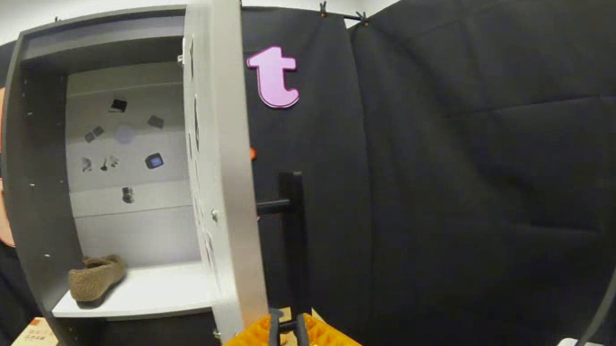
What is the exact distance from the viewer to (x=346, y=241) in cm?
102.0

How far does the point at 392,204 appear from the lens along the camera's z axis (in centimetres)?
106.4

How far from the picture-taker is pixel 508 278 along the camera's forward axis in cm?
65.1

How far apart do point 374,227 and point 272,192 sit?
43.6 cm

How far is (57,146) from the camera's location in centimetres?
50.6

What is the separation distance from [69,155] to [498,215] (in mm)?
1174

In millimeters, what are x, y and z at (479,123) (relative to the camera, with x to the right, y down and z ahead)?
(508, -175, 755)

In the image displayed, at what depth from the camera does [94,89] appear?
60.3 cm

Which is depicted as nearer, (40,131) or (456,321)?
(40,131)

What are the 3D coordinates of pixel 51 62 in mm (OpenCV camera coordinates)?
(-534, -295, 405)

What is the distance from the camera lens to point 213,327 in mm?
600

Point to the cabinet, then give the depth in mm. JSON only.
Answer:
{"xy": [32, 165], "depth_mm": 380}

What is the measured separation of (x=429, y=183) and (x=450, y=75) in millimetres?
423

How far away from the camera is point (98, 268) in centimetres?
42.0

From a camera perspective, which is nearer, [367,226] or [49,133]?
[49,133]

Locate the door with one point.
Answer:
[222,129]

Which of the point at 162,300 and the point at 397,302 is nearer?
the point at 162,300

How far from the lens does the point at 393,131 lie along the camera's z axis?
106.8 centimetres

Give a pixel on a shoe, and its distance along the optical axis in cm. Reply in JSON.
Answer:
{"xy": [95, 278], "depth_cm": 39.5}

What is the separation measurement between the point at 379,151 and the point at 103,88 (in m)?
0.942
